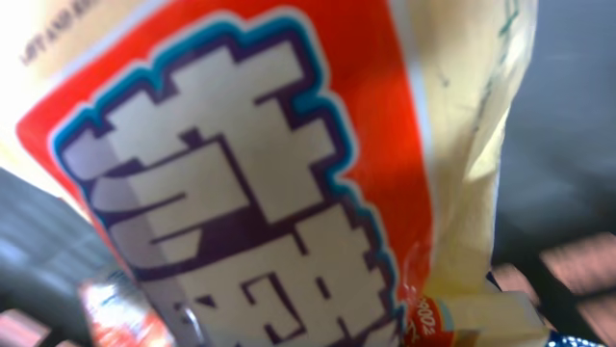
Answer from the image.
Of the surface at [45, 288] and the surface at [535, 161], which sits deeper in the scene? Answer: The surface at [45, 288] lies farther out.
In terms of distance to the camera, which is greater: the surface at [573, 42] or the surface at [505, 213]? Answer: The more distant is the surface at [505, 213].
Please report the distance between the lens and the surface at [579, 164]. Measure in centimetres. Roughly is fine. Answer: Around 12 centimeters.
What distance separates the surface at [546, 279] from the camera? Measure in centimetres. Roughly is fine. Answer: That's 12 centimeters.
